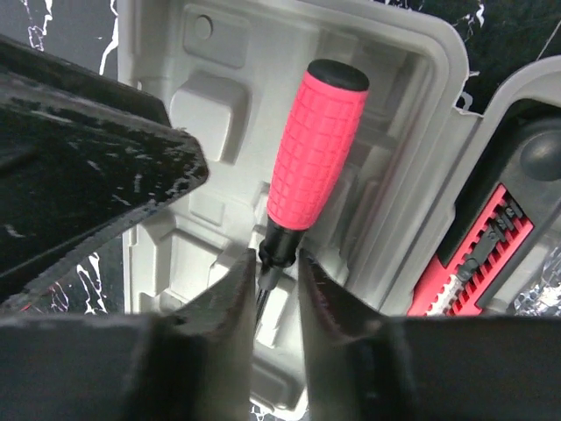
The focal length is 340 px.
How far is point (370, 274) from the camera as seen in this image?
13.5cm

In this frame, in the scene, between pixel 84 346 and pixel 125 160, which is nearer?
pixel 84 346

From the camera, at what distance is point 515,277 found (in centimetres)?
11.8

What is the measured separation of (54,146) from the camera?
62 millimetres

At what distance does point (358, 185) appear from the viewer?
0.439ft

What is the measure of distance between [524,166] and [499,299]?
0.052 meters

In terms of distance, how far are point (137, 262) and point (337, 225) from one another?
11.7 cm

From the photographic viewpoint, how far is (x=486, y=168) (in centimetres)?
10.7

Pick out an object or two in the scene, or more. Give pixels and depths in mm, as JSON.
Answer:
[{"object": "red-handled screwdriver", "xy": [316, 149], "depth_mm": 107}]

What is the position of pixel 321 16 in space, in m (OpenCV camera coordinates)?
(0.011, -0.058, 0.100)

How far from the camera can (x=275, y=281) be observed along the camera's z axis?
6.04 inches

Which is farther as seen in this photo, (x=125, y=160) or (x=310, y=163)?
(x=310, y=163)

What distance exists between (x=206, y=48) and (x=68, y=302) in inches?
10.13

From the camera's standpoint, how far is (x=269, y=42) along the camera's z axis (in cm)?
12.6

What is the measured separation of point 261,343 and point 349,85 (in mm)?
153

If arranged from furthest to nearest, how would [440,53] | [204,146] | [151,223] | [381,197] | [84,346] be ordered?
[151,223] > [204,146] > [381,197] > [440,53] > [84,346]

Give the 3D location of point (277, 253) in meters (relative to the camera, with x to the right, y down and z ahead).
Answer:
(-0.003, 0.016, 0.138)

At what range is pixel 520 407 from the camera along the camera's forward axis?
0.029 metres
